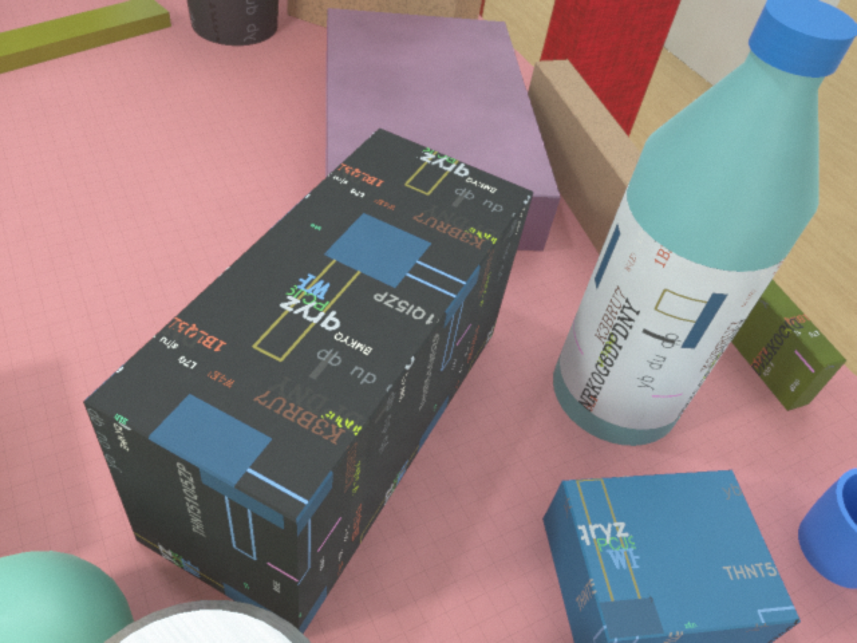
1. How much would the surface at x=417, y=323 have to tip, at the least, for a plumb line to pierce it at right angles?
0°
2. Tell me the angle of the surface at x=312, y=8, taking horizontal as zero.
90°
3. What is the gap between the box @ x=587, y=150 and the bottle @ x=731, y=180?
6.6 centimeters
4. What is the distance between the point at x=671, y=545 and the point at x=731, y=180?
14.4 centimeters
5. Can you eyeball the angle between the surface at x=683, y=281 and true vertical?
0°
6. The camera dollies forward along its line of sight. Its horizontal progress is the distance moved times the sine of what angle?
42°
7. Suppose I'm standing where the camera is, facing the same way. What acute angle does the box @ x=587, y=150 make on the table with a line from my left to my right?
73°
